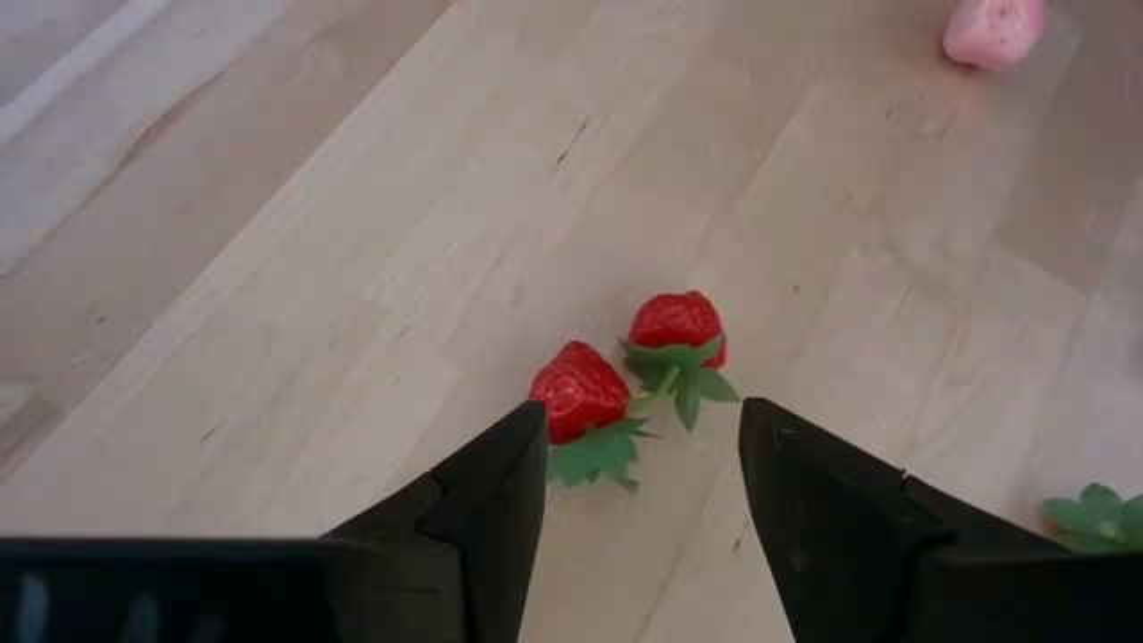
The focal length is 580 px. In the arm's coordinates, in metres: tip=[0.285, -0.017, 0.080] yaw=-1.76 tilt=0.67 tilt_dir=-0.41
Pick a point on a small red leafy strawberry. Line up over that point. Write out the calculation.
Small red leafy strawberry: at (675, 338)
Spot straight below the gripper: (577, 457)
Error right in the image ≈ 0.031 m
Error up in the image ≈ 0.036 m
Image right, in the arm's axes = (cos(yaw), sin(yaw)) = (cos(-1.76), sin(-1.76)) = (-0.188, -0.982)
Image up, in the arm's axes = (-sin(yaw), cos(yaw)) = (0.982, -0.188)
Move = error right × image right + error up × image up = 0.031 × (-0.188, -0.982) + 0.036 × (0.982, -0.188) = (0.030, -0.037) m
New position = tip + move = (0.285, -0.017) + (0.030, -0.037) = (0.315, -0.054) m
Length of the move = √(0.030² + (-0.037)²) = 0.048 m
Lined up before the move (within 0.02 m)? 0.048 ≥ 0.02, so no
